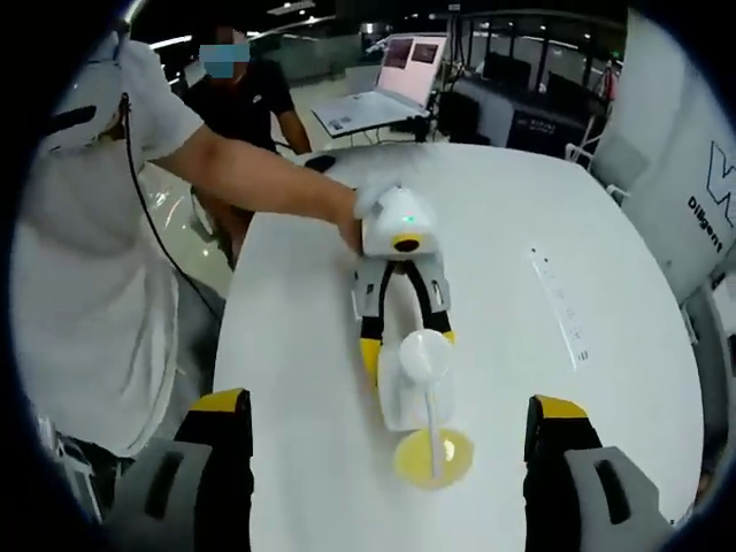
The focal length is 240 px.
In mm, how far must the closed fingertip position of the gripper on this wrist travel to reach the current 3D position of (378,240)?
130

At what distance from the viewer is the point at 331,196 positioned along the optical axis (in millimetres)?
284

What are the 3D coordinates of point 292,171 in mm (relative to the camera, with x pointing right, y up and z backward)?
(-109, 143, -275)

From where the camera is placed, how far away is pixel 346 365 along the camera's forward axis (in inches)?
12.45

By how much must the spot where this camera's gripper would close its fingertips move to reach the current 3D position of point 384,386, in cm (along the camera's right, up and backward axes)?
(-0.5, -3.8, -7.7)

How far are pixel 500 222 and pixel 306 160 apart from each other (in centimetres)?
56.4

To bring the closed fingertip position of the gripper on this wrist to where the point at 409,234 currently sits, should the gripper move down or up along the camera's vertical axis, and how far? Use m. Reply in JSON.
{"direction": "up", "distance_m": 0.097}

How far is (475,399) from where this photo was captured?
0.28 m

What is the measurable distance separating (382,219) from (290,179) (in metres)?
0.15

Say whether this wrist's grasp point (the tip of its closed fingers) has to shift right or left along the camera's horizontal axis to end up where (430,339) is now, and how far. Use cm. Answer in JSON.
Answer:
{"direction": "right", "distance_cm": 2.6}

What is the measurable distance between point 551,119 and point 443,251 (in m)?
1.79

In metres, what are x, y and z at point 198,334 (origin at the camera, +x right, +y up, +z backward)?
(-0.296, -0.084, -0.314)

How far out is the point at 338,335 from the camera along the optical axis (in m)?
0.34

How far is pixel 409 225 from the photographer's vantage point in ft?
0.66

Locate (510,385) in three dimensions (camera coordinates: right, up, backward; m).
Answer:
(0.187, -0.146, -0.285)

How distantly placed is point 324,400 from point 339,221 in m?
0.23

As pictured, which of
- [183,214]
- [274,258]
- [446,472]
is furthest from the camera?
[183,214]

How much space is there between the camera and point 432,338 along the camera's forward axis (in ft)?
0.55

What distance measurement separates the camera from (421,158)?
623 millimetres

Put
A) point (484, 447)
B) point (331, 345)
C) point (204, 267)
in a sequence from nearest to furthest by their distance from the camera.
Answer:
1. point (484, 447)
2. point (331, 345)
3. point (204, 267)

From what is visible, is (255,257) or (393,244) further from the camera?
(255,257)

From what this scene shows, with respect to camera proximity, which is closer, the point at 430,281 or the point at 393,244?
the point at 393,244

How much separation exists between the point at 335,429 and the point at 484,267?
35.3 cm

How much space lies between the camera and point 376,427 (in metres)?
0.27

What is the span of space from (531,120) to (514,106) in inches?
7.22

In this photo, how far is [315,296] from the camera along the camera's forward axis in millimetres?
380
